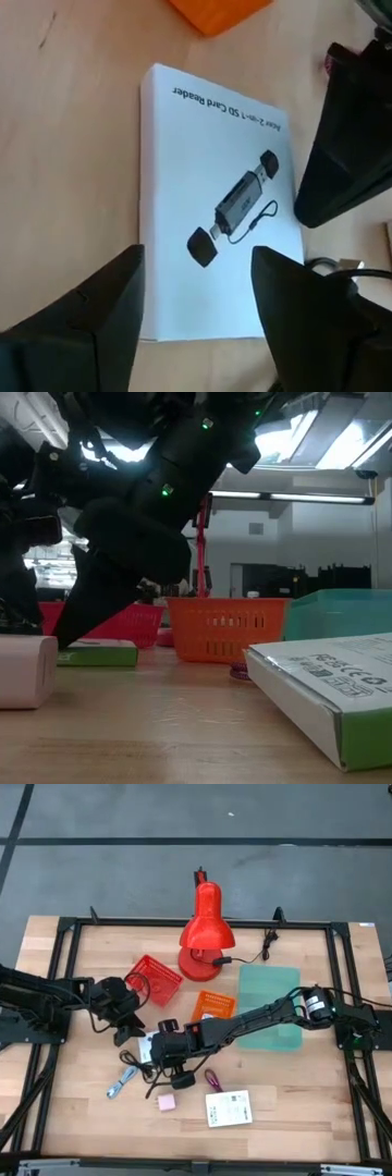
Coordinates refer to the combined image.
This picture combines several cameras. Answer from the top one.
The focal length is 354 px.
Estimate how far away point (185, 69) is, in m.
0.185
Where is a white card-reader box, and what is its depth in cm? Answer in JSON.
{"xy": [218, 201], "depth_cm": 15.7}
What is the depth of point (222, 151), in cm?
16.6
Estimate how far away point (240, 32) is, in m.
0.218
